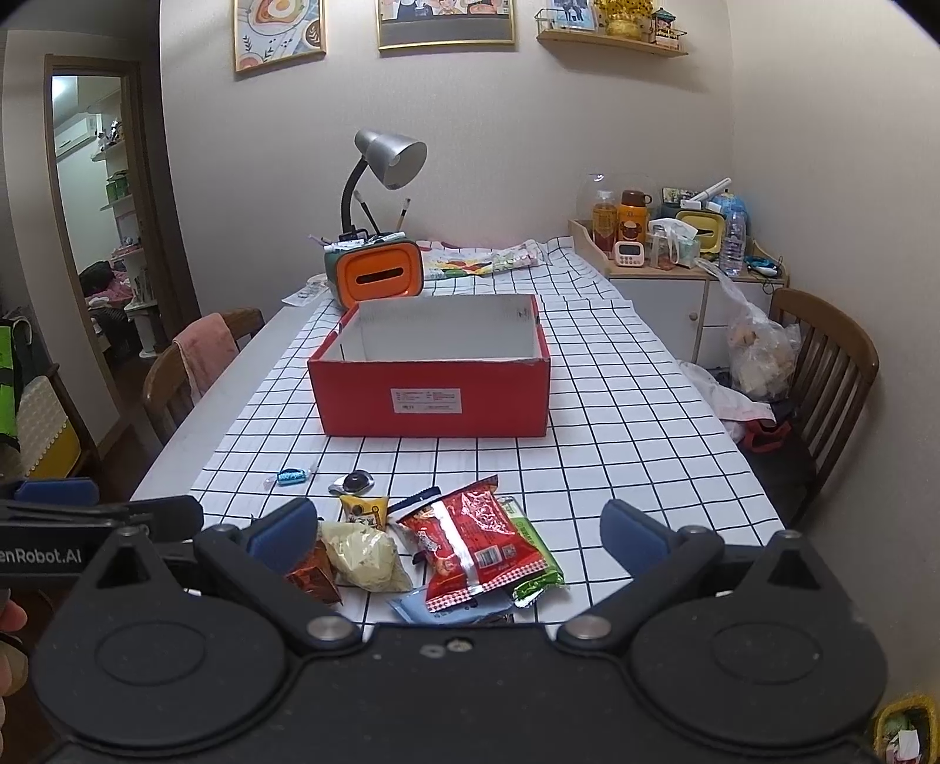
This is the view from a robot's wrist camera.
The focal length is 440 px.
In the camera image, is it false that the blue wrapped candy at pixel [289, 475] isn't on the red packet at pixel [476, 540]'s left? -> yes
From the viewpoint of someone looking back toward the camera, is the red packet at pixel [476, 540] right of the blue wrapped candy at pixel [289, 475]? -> no
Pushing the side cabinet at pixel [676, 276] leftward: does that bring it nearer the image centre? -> yes
